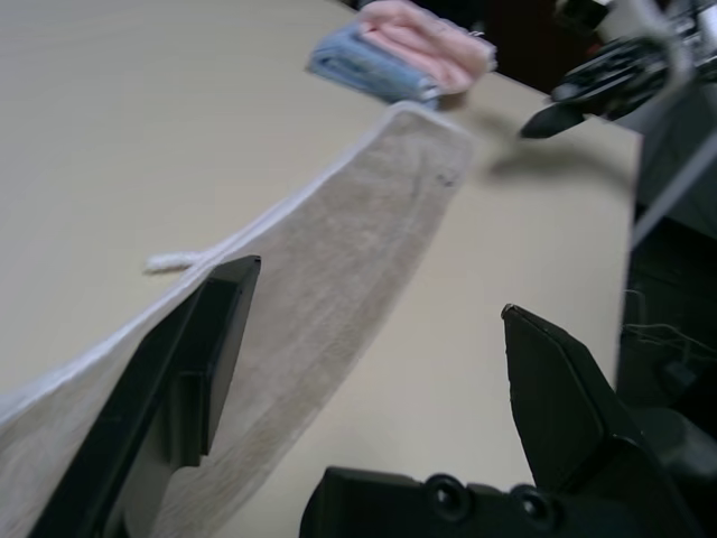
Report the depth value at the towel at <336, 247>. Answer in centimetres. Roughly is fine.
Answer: 30 cm.
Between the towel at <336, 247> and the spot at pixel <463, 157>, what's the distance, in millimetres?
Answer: 185 mm.
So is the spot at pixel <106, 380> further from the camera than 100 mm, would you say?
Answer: Yes.
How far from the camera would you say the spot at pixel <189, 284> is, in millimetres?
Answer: 257 mm.
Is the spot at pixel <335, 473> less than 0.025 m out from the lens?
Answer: No.
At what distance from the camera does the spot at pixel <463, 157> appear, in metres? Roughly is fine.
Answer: 0.41 m.
